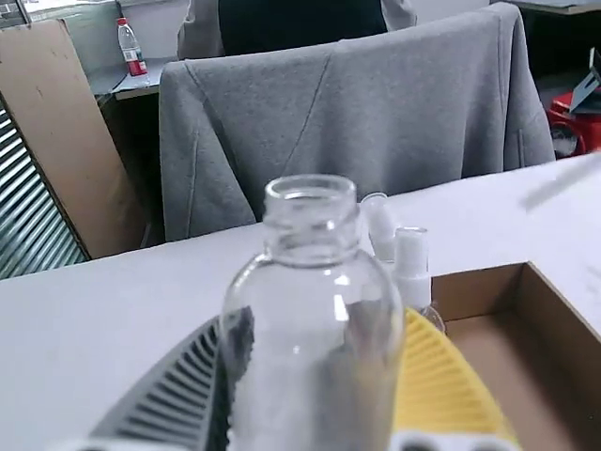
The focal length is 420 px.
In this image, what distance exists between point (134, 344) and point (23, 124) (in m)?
0.73

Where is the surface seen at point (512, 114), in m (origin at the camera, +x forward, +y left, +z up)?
(0.573, -0.278, 0.148)

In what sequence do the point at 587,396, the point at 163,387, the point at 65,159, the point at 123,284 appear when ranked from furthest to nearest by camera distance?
the point at 65,159, the point at 123,284, the point at 587,396, the point at 163,387

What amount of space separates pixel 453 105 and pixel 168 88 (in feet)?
1.16

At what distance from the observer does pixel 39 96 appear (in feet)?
3.18

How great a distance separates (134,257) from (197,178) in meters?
0.13

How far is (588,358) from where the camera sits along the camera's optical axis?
297 millimetres

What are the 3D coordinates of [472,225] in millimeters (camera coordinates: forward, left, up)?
(495, -195, -2)

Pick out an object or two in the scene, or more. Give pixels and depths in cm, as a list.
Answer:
- uncapped bottle [315, 320]: 11.6 cm

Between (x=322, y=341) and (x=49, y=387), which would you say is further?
(x=49, y=387)

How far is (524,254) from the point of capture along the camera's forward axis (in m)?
0.44

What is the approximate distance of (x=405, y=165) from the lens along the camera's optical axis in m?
0.58

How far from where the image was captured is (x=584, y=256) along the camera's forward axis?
1.387ft

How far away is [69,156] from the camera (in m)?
1.05

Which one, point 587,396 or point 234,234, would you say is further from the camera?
point 234,234

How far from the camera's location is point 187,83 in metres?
0.50

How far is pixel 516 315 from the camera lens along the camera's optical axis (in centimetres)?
37.1

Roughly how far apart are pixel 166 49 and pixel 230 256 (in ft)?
5.97
